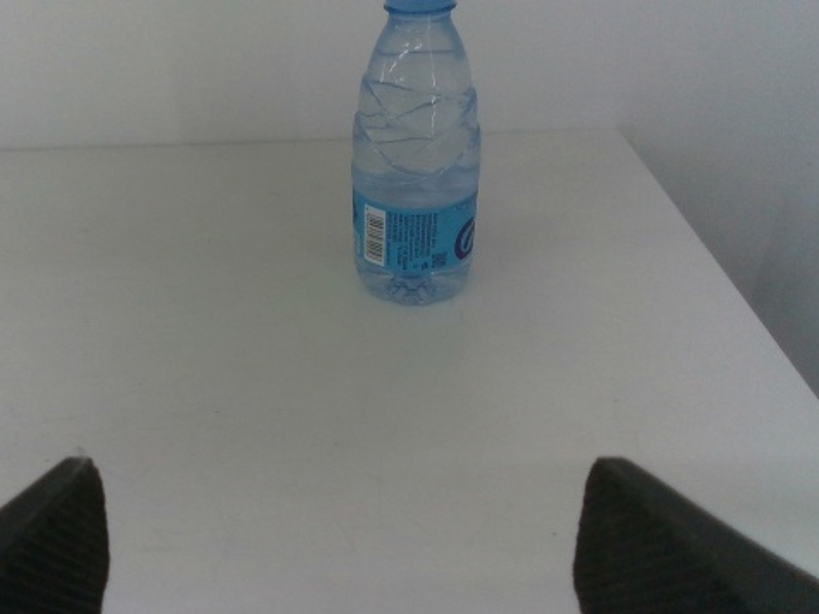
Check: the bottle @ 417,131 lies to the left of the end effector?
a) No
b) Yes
a
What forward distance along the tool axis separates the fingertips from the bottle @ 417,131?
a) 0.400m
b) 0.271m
b
